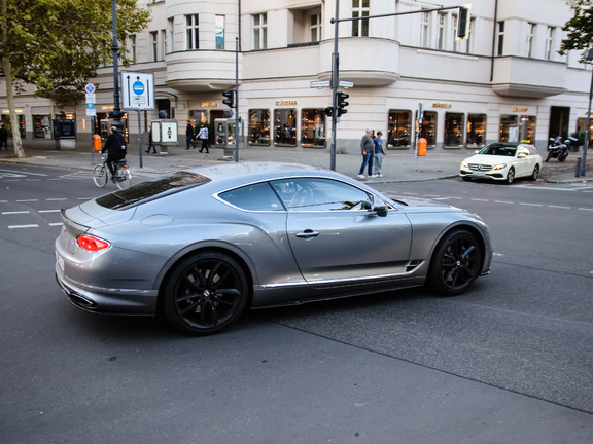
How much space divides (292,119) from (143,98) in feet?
39.0

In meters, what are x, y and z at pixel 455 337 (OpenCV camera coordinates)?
(1.32, 0.96, 4.61)

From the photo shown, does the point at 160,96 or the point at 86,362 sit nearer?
the point at 86,362

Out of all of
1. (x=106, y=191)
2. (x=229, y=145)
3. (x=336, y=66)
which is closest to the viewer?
(x=106, y=191)

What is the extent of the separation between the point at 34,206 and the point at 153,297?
8.82 m

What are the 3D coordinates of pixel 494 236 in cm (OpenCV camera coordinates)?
(332, 25, 929)

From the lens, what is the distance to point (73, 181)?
1785 cm

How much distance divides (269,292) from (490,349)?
185 centimetres

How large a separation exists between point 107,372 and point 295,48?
2935cm

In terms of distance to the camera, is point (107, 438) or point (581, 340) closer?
point (107, 438)

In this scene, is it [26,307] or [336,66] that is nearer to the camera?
[26,307]

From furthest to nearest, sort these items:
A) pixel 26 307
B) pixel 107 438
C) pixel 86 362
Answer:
pixel 26 307 > pixel 86 362 > pixel 107 438

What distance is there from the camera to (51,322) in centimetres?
487

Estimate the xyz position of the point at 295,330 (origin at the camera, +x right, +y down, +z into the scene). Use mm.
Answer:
(-5, 930, 4734)

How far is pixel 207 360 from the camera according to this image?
4105 millimetres

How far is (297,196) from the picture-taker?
201 inches

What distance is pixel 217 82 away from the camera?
32.7 meters

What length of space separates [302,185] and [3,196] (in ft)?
35.6

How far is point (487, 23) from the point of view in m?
33.6

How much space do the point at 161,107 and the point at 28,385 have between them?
36820 millimetres

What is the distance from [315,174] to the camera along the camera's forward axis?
17.3 feet

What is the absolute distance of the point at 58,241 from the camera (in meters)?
4.96

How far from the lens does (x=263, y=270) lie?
4725 millimetres
